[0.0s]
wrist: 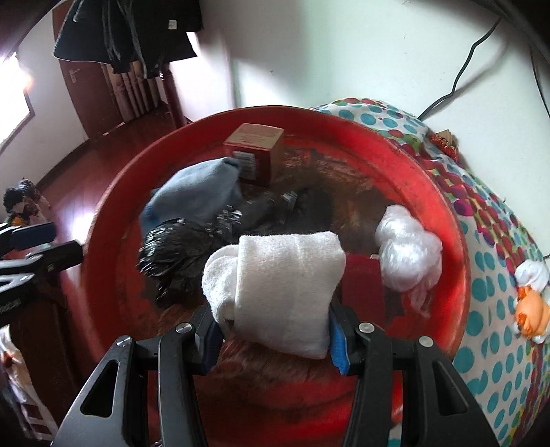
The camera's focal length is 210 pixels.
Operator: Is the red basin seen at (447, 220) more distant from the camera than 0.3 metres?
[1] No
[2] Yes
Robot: 1
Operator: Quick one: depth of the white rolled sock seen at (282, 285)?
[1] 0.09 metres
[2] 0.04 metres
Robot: 1
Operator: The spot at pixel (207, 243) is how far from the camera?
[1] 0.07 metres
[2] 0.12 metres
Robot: 2
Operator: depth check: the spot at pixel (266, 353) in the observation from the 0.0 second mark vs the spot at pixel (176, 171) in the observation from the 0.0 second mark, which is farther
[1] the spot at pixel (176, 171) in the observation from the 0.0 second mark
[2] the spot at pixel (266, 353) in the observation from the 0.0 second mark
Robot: 1
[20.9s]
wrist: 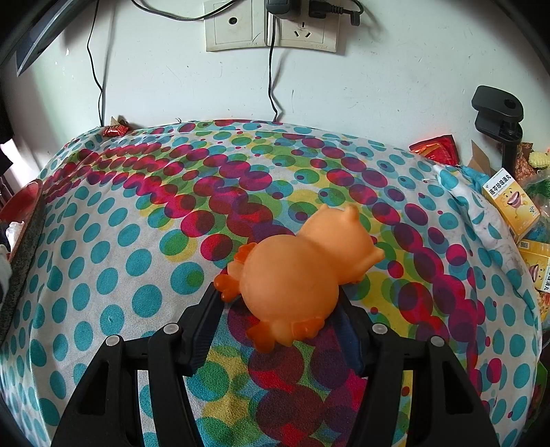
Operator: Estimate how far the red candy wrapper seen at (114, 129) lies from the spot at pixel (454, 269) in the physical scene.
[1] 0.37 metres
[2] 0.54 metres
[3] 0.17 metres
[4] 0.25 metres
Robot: 2
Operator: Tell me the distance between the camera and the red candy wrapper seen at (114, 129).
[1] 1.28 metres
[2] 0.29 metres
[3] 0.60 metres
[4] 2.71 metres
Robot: 2
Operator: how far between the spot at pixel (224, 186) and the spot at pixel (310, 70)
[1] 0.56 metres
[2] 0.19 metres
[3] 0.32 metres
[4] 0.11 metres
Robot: 2
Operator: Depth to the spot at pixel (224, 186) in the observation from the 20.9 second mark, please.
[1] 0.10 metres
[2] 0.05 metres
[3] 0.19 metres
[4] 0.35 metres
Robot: 3
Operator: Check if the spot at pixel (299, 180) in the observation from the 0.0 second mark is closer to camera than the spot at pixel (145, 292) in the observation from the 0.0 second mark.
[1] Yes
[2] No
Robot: 2
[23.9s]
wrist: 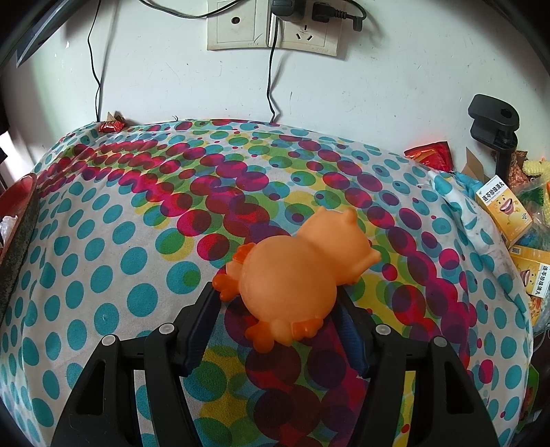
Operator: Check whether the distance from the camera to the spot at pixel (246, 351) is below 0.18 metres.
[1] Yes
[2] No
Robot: 1
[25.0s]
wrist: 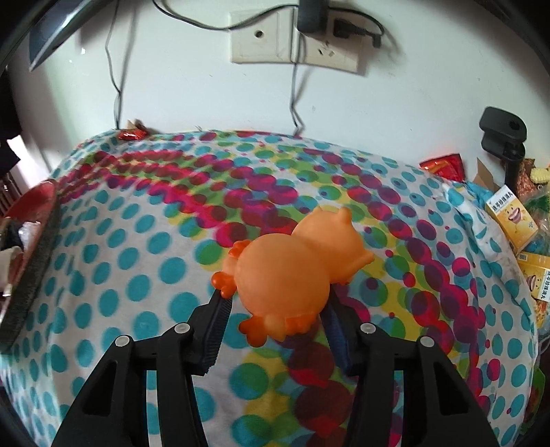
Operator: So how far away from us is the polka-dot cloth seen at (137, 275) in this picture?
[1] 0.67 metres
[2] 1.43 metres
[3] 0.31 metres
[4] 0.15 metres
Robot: 4
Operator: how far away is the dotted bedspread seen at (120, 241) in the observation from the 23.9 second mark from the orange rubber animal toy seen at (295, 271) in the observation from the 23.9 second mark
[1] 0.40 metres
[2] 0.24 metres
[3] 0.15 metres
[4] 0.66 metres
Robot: 3
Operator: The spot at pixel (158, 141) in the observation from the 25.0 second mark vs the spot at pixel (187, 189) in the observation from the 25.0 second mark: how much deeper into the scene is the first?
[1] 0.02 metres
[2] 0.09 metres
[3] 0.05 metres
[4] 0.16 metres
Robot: 2
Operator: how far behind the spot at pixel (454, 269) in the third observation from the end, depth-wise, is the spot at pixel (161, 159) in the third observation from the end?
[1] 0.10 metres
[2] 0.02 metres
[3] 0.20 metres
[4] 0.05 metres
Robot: 1
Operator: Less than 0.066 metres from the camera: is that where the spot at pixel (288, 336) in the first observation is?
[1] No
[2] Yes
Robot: 1
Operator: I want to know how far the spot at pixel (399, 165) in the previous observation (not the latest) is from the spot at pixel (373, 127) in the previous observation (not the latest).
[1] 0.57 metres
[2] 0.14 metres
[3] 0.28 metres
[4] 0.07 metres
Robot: 4
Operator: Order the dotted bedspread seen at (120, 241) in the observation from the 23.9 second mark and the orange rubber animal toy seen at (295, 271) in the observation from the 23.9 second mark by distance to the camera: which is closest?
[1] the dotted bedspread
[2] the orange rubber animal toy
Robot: 2
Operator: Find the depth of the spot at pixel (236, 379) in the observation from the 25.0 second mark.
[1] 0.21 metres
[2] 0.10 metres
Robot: 2
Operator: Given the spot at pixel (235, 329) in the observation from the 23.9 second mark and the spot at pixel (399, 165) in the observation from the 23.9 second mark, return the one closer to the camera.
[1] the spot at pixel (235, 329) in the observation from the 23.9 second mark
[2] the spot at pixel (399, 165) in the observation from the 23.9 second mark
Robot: 1
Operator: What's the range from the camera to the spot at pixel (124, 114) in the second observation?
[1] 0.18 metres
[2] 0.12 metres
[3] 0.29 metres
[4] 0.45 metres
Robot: 3
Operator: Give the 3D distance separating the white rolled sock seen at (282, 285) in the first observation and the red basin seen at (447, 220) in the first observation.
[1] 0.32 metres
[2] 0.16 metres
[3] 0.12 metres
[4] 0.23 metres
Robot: 2
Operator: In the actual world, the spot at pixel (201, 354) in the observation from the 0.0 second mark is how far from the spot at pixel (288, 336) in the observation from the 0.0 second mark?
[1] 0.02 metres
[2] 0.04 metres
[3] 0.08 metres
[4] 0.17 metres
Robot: 2
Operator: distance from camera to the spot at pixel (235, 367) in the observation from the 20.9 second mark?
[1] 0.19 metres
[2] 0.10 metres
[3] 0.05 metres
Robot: 2
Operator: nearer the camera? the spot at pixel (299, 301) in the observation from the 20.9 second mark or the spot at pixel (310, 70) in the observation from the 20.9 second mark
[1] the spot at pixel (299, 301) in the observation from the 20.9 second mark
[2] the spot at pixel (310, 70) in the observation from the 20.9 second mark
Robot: 1
